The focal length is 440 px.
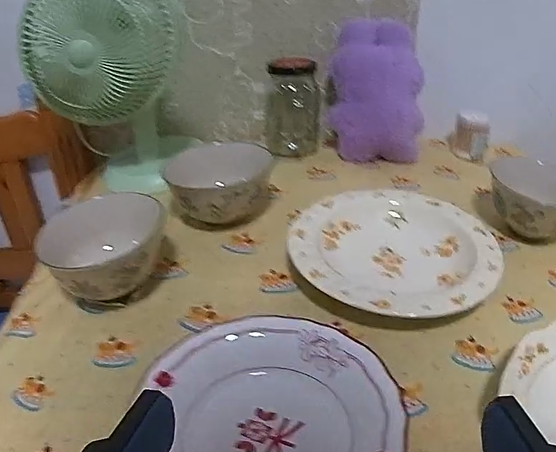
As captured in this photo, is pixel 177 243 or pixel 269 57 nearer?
pixel 177 243

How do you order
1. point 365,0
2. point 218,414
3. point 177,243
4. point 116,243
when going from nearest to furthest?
point 218,414 < point 116,243 < point 177,243 < point 365,0

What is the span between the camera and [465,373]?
11.97 inches

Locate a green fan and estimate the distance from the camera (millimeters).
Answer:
(99, 54), 441 millimeters

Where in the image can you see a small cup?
[473,134]

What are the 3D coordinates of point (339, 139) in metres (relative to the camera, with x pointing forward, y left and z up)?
(0.635, -0.088, 0.128)

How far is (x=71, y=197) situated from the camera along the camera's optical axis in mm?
709

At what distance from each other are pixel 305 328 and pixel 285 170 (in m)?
0.34

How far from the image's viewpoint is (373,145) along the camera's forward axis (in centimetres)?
61.6

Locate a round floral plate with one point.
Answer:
(394,252)

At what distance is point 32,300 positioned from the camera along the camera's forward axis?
0.40 meters

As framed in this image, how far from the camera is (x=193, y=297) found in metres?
0.40

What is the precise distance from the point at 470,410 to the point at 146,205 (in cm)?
33.5

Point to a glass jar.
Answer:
(294, 108)

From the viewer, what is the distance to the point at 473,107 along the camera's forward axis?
2.288ft

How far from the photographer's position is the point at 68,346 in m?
0.35

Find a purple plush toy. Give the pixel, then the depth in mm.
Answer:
[376, 90], 592 mm

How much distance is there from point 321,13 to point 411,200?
350 mm

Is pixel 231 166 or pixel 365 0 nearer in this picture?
pixel 231 166

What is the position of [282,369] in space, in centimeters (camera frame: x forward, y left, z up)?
(30.9, -0.2, -10.3)

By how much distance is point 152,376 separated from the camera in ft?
0.92

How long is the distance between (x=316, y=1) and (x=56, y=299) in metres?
0.54
